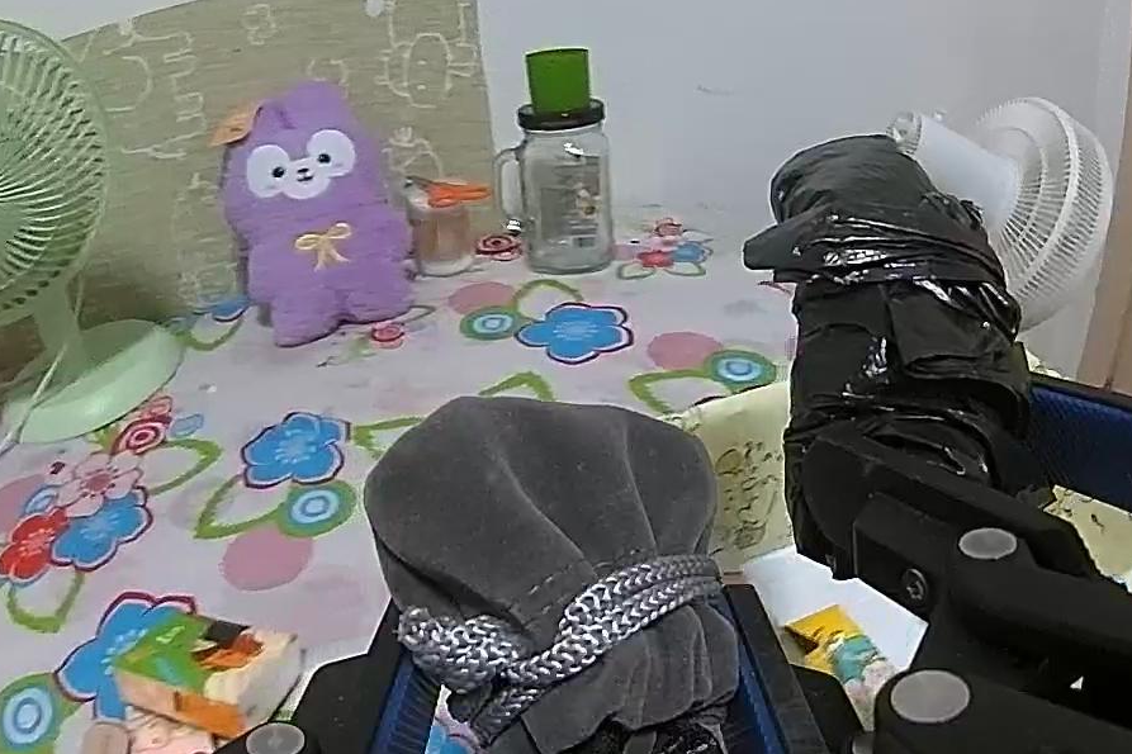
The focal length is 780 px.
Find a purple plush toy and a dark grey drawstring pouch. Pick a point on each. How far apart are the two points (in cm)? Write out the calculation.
Purple plush toy: pixel (325, 238), depth ≈ 58.4 cm
Dark grey drawstring pouch: pixel (544, 536), depth ≈ 9.9 cm
Offset in the image plane ≈ 23.6 cm
Depth offset = 58.4 - 9.9 = 48.5 cm
Distance = √(offset in the image plane² + depth offset²) = √(23.6² + 48.5²) = 53.9 cm
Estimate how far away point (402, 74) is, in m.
0.668
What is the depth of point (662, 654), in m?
0.091
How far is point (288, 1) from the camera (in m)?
0.595
